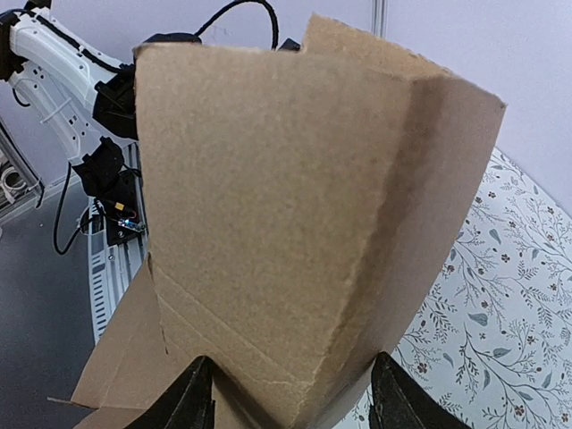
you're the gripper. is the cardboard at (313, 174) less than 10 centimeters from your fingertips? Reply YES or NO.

YES

